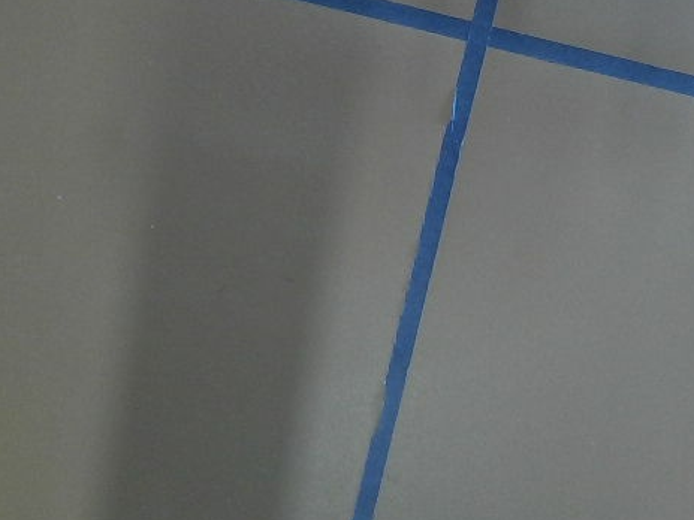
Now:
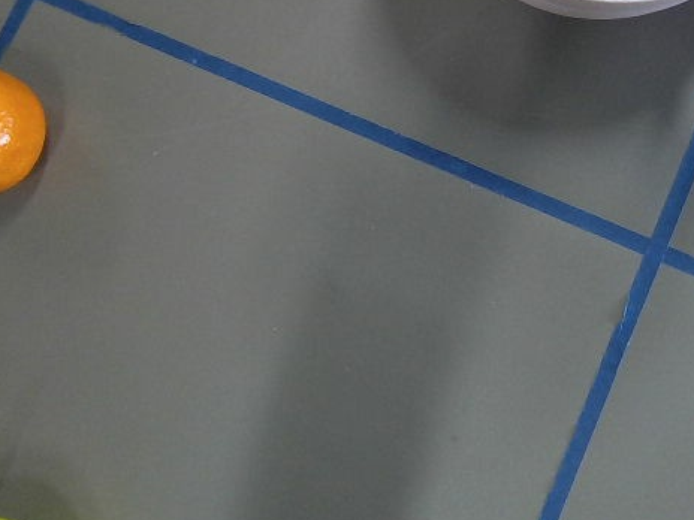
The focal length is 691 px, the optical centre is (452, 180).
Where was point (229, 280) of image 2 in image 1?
out of view
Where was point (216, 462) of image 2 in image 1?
[26, 354]
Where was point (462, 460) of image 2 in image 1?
[301, 301]
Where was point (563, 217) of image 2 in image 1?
[367, 13]
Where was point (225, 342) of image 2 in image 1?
[4, 223]
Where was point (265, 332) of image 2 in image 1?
[48, 203]
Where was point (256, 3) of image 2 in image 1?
out of view
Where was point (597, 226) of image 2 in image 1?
[408, 17]
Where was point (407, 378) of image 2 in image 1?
[223, 225]
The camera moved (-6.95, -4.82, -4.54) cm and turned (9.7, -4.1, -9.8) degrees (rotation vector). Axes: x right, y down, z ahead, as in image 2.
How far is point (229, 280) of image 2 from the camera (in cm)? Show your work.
Match in image 1: out of view, so can't triangulate
Depth by eye ≈ 39.0 cm
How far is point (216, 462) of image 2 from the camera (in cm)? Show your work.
Match in image 1: (26, 354)
Lens distortion: small
With the camera's turn undone = (26, 354) rotated by (-9.7, 4.1, 9.8) degrees = (40, 401)
Disparity in x = 40 - 216 = -176 px
Pixels from centre = 40 - 452 = -412 px
Depth = (focal length × move right - pixels from centre × move ahead) / disparity = (691 × (-6.95) - (-412) × (-4.54)) / (-176) = (-4802.45 - 1870.48) / (-176) = -6672.93 / (-176) = 37.9 cm
